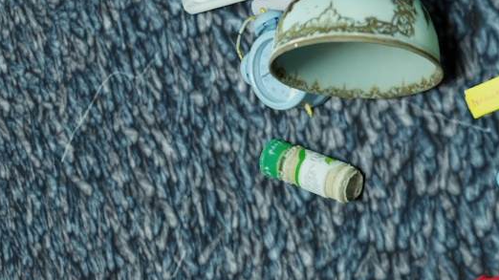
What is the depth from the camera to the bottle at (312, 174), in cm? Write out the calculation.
Edge pixels: (261, 153), (362, 189)
Real size across the line of sight ≈ 11.0 cm
Size in the image = √((362 − 261)² + (189 − 153)²) = 107 px
Focal length ≈ 880 px
Distance from the camera = focal length × real size ÷ size in the image = 880 × 11.0 ÷ 107 = 90.5 cm
